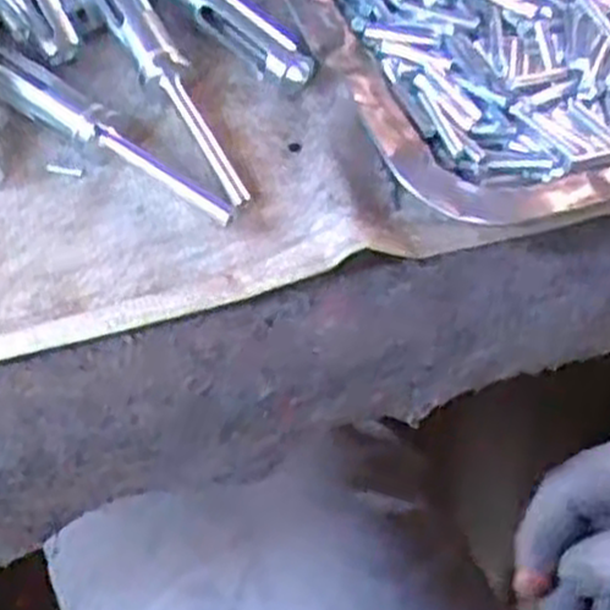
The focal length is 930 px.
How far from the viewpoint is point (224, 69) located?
0.362 meters

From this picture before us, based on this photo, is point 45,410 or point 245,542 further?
point 245,542

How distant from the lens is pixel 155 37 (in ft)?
1.093

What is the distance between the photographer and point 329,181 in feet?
1.030

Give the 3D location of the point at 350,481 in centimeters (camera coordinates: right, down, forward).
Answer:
(2.0, 7.8, 41.2)

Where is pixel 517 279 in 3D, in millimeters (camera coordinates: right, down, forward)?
(69, -8, 309)

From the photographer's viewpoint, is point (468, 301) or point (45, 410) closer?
point (45, 410)

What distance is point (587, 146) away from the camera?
31.8cm

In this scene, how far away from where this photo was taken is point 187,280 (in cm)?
29.5

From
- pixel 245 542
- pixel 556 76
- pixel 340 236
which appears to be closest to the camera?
pixel 340 236

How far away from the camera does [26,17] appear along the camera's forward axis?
0.338m

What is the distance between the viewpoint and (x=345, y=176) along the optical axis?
31.4 centimetres

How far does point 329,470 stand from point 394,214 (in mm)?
139

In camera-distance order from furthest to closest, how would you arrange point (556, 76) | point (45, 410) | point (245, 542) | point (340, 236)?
point (245, 542)
point (556, 76)
point (340, 236)
point (45, 410)

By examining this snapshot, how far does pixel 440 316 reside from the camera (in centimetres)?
29.8

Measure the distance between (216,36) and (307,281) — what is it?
123 millimetres

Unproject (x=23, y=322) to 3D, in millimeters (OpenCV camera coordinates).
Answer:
(-86, 5, 281)

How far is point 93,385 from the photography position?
27.2 cm

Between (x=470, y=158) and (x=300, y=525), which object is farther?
(x=300, y=525)

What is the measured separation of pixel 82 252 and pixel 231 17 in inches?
4.63

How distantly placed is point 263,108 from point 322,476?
161 mm

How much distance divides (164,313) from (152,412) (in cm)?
3.3

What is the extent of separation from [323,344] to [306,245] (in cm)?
3.4
